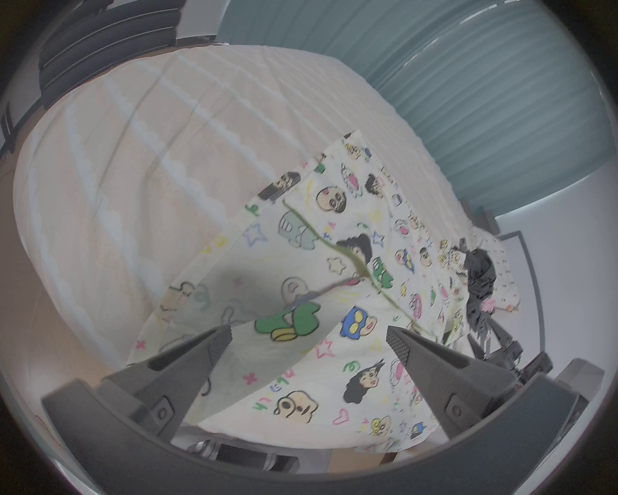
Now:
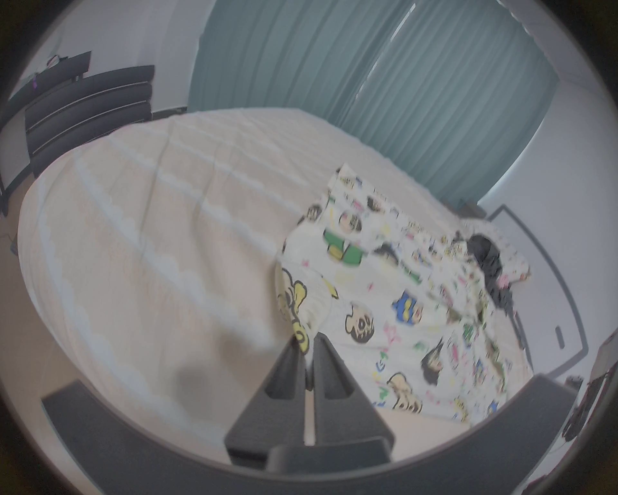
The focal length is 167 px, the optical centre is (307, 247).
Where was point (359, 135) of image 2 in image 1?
[396, 105]
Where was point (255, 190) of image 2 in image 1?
[227, 145]
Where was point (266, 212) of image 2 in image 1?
[228, 173]
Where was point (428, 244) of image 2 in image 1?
[422, 244]
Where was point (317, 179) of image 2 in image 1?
[314, 140]
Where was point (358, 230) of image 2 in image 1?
[339, 211]
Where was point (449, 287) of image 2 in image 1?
[424, 298]
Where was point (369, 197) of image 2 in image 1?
[371, 176]
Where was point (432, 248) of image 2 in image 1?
[424, 251]
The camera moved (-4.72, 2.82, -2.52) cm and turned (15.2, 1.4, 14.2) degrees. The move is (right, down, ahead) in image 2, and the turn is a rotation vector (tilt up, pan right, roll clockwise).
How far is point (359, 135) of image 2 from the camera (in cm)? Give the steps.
Match in image 1: (396, 105)
Lens distortion: too large to triangulate
Depth by eye ≈ 120.8 cm
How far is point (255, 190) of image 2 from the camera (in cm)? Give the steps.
Match in image 1: (227, 145)
Lens distortion: too large to triangulate
Depth by eye ≈ 20.2 cm
